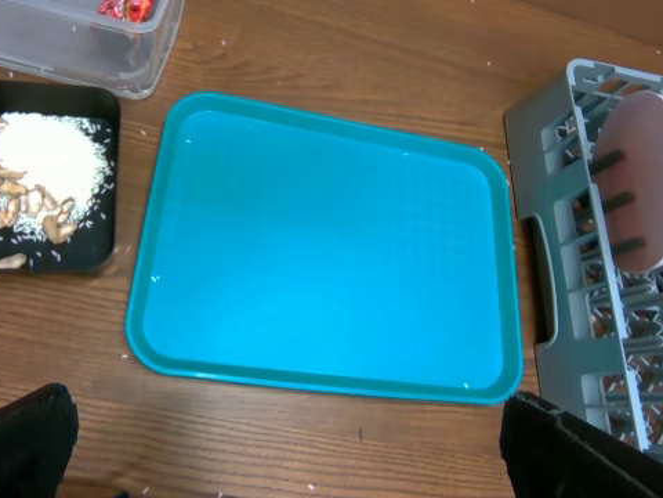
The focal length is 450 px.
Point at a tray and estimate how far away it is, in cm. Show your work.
Location: (323, 282)
Endpoints: (144, 227), (516, 280)
Span in the image = sqrt((516 - 144)^2 + (280 - 227)^2) = 376 px
Physical span ≈ 41.4 cm
Distance from the camera = focal length * physical span / span in the image = 450 * 41.4 / 376 = 49.5 cm
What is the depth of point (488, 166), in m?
0.559
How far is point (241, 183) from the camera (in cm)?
48.5
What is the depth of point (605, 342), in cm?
43.1
